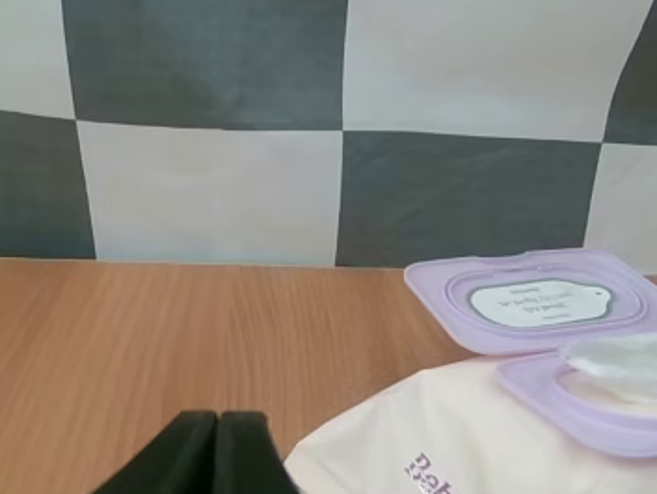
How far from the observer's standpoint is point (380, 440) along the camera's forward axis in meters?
0.26

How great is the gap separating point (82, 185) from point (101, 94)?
6.0 cm

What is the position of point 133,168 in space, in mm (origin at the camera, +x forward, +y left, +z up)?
(428, 117, 47)

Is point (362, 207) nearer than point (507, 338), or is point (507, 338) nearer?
point (507, 338)

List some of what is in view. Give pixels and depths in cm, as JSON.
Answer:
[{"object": "wipe", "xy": [628, 360], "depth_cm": 23.8}]

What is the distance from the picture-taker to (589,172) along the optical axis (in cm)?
44.2

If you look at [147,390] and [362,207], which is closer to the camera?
[147,390]

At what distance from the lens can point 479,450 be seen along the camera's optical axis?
0.23 metres

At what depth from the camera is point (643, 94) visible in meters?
0.42

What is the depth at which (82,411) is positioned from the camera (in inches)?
12.77

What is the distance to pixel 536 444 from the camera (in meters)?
0.22

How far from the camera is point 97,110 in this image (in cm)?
41.0

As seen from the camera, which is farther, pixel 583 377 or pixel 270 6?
pixel 270 6

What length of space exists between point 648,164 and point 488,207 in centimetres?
9.7

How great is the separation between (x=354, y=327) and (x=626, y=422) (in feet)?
0.64

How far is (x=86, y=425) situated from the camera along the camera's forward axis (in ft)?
1.04

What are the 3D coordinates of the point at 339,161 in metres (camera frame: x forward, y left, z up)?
(0.433, -0.006, 0.051)

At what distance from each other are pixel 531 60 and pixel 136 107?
0.731 ft
